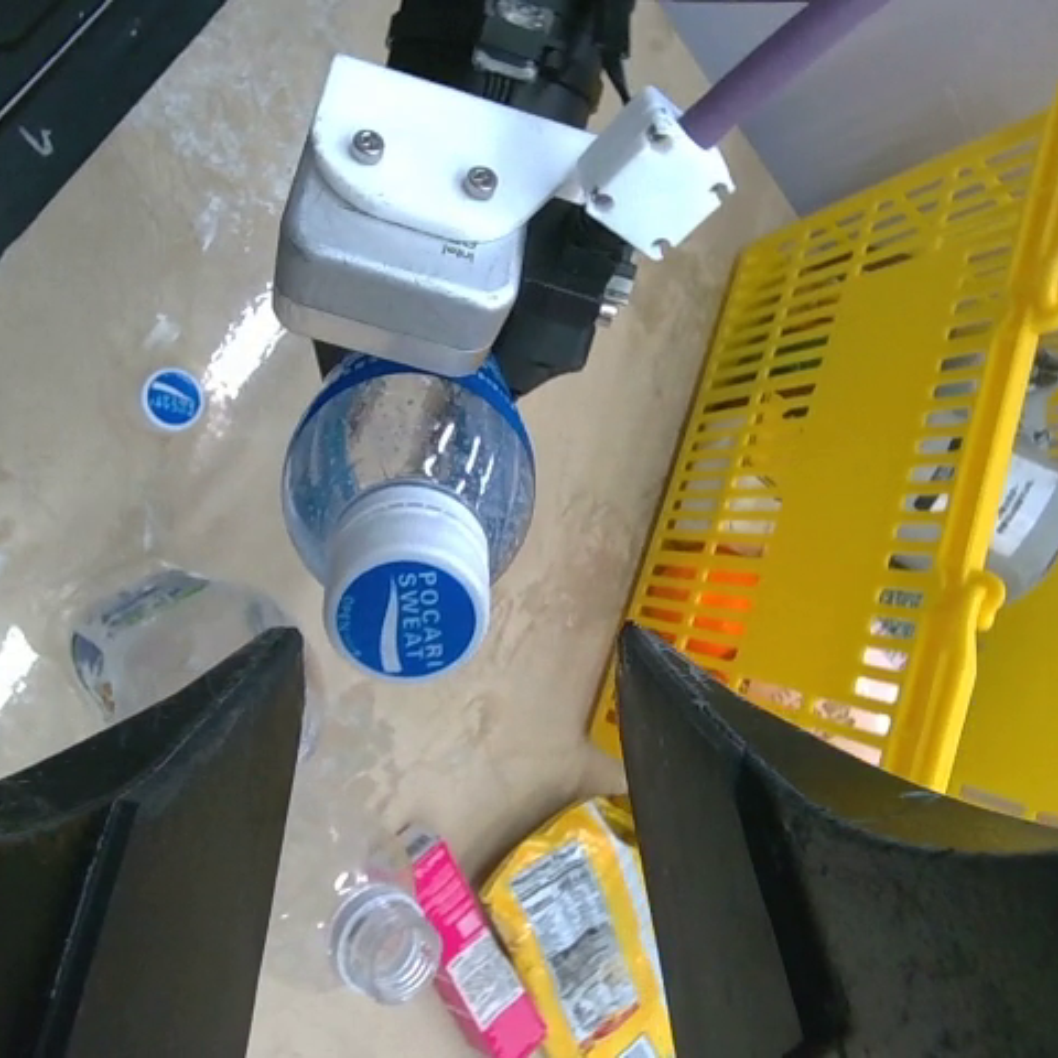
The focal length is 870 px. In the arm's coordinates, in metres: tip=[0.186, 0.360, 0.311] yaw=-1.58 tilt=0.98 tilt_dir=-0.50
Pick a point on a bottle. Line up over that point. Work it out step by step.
Bottle: at (411, 463)
Where the gripper would land: (444, 643)
Offset right in the image ≈ 0.007 m (measured parallel to the ground, though from here the point appears left of the landing spot)
Offset up in the image ≈ 0.032 m
Image right, in the arm's axes = (cos(yaw), sin(yaw)) = (cos(-1.58), sin(-1.58)) = (-0.009, -1.000)
Image up, in the arm's axes = (-sin(yaw), cos(yaw)) = (1.000, -0.009)
Move = offset right * image right + offset up * image up = 0.007 * (-0.009, -1.000) + 0.032 * (1.000, -0.009) = (0.032, -0.007) m
Goal = tip + move = (0.186, 0.360) + (0.032, -0.007) = (0.218, 0.353) m
Length of the move = sqrt(0.032^2 + (-0.007)^2) = 0.033 m
Lined up to begin with (within 0.02 m)? 0.033 >= 0.02, so no
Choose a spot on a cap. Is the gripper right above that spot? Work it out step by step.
Cap: at (411, 556)
Where the gripper would land: (444, 643)
Offset right in the image ≈ -0.007 m
Offset up in the image ≈ 0.015 m
Image right, in the arm's axes = (cos(yaw), sin(yaw)) = (cos(-1.58), sin(-1.58)) = (-0.009, -1.000)
Image up, in the arm's axes = (-sin(yaw), cos(yaw)) = (1.000, -0.009)
Move = offset right * image right + offset up * image up = -0.007 * (-0.009, -1.000) + 0.015 * (1.000, -0.009) = (0.015, 0.007) m
Goal = tip + move = (0.186, 0.360) + (0.015, 0.007) = (0.201, 0.367) m
Length of the move = sqrt(0.015^2 + 0.007^2) = 0.017 m
Lined up (within 0.02 m)? 0.017 < 0.02, so yes
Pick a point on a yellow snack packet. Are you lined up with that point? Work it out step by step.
Yellow snack packet: at (567, 902)
Where the gripper would land: (444, 643)
Offset right in the image ≈ 0.266 m
Offset up in the image ≈ -0.221 m
Image right, in the arm's axes = (cos(yaw), sin(yaw)) = (cos(-1.58), sin(-1.58)) = (-0.009, -1.000)
Image up, in the arm's axes = (-sin(yaw), cos(yaw)) = (1.000, -0.009)
Move = offset right * image right + offset up * image up = 0.266 * (-0.009, -1.000) + (-0.221) * (1.000, -0.009) = (-0.223, -0.264) m
Goal = tip + move = (0.186, 0.360) + (-0.223, -0.264) = (-0.037, 0.096) m
Length of the move = sqrt((-0.223)^2 + (-0.264)^2) = 0.346 m
Lined up (within 0.02 m)? 0.346 >= 0.02, so no
